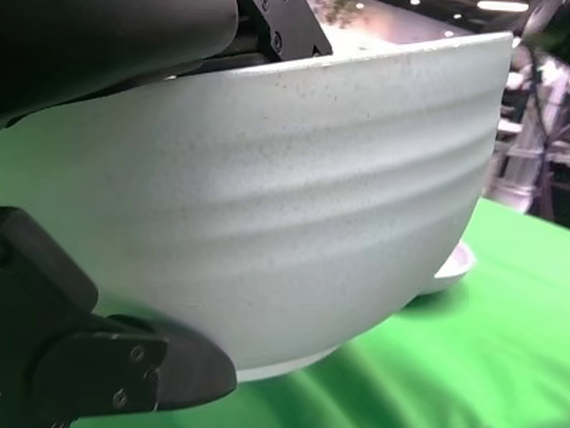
Taking depth into account, point (287,224) and point (523,150) are 274 cm apart.
Between point (127,12) and the white bowl at (327,220), the more distant from the lens is the white bowl at (327,220).
Depth-wise, point (515,166) exceeds point (287,224) by 253 cm.
From the lens, point (260,321) is about 11 cm away.
Point (523,150) and point (193,220) differ in depth, and the closer of them is point (193,220).
The z-distance from the camera to point (158,3) is 6 cm.
